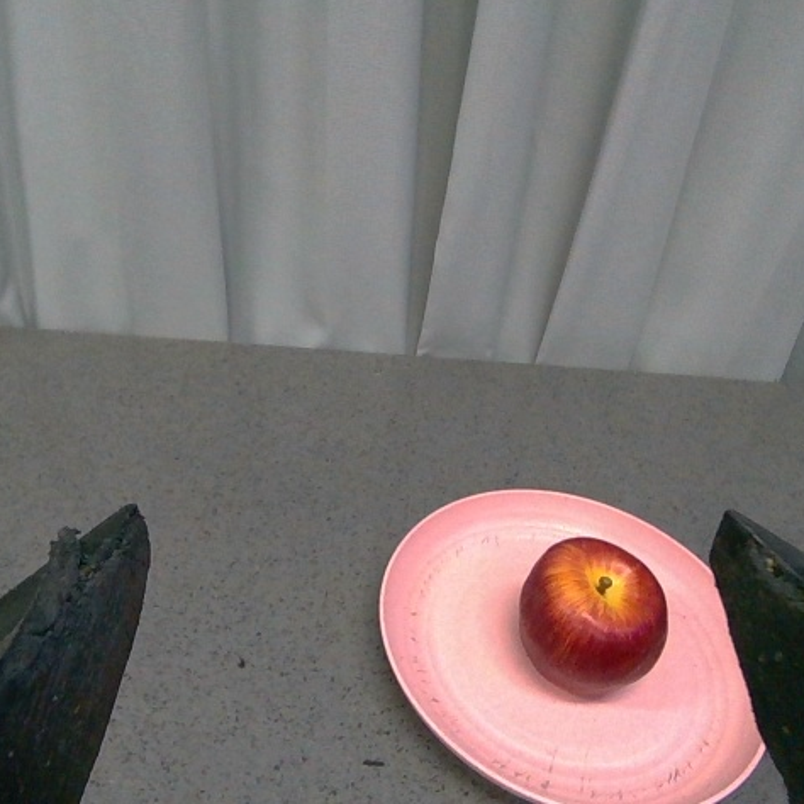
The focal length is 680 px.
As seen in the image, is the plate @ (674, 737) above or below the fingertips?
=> below
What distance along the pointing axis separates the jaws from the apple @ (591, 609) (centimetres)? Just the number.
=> 17.7
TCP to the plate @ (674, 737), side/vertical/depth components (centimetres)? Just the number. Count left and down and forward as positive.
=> [-16.1, 27.4, 14.9]
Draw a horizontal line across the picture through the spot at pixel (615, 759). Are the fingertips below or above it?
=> above
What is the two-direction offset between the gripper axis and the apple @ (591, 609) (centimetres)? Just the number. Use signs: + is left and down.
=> [-11.2, 20.5]
